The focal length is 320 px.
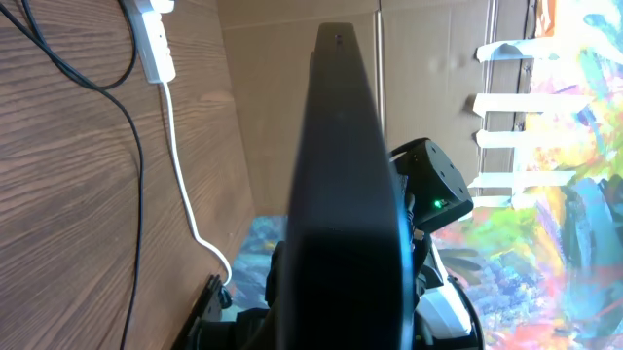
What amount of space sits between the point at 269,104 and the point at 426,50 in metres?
0.479

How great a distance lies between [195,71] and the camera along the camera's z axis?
692 mm

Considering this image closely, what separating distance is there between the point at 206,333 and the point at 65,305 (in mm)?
279

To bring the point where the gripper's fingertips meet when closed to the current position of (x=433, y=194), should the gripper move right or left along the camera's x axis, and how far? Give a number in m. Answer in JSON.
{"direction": "right", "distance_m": 0.092}

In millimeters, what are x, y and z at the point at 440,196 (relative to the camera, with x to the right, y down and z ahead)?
(96, 16, 236)

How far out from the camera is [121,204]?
43.0 centimetres

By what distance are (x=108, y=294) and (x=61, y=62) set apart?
0.280 meters

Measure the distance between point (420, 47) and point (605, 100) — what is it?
0.583 meters

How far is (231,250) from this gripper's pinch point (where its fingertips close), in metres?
0.774

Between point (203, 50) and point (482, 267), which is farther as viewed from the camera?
point (482, 267)

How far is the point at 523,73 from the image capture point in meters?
0.900

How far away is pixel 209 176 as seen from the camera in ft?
2.380

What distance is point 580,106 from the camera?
36.64 inches

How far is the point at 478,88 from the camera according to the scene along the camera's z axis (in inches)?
36.15

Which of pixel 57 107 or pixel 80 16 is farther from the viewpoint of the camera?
pixel 80 16

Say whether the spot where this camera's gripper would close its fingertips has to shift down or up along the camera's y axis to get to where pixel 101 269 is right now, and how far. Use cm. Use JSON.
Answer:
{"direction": "down", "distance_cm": 8.3}

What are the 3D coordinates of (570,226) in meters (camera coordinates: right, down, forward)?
(0.872, 0.170, 1.055)

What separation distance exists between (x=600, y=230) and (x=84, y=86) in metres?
1.452

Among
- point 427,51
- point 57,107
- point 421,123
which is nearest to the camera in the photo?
point 57,107

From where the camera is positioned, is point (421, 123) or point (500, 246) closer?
point (421, 123)

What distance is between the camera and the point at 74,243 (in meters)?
0.350

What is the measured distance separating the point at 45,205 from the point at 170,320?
29.7 centimetres

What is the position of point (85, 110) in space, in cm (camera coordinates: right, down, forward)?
(-27.5, -7.9, 37.9)

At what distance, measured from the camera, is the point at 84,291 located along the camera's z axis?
0.358 m

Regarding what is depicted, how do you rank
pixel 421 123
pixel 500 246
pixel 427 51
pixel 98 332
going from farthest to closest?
pixel 500 246
pixel 421 123
pixel 427 51
pixel 98 332

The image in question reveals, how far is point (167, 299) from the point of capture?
52.3 cm

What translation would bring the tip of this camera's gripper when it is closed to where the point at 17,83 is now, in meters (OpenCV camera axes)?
(-0.283, -0.123, 0.205)
